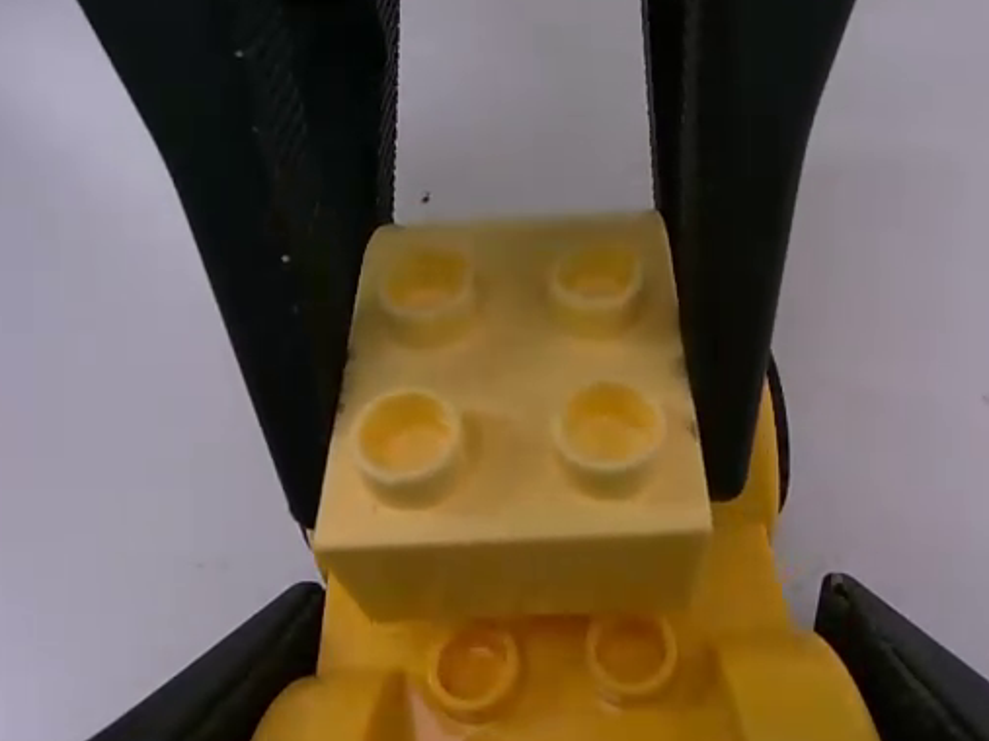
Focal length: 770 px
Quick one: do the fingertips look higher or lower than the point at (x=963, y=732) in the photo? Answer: Higher
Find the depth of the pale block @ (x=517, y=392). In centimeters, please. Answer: 7.6 centimeters
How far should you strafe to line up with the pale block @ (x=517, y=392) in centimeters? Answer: 0.5 centimeters to the left
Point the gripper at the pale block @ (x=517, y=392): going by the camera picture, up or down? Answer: Up
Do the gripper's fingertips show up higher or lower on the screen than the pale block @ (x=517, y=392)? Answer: Lower
